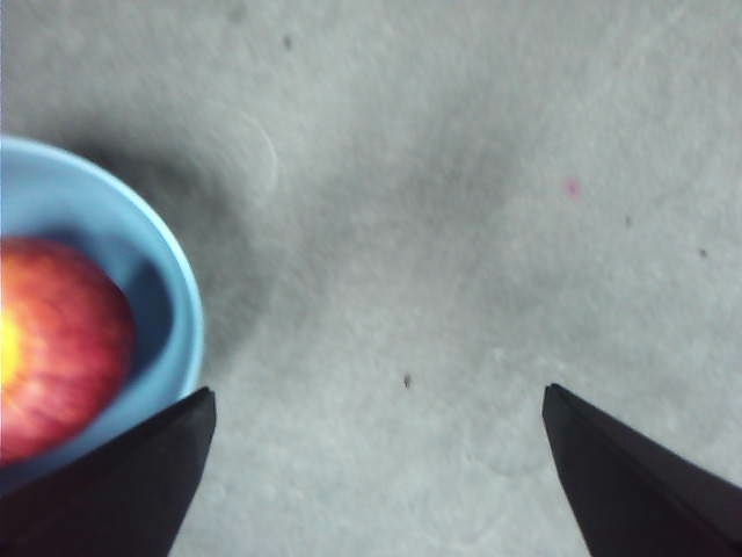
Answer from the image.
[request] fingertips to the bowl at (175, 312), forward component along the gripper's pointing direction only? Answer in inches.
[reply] around 3 in
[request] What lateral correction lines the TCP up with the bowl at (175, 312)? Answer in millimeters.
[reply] 79 mm to the left
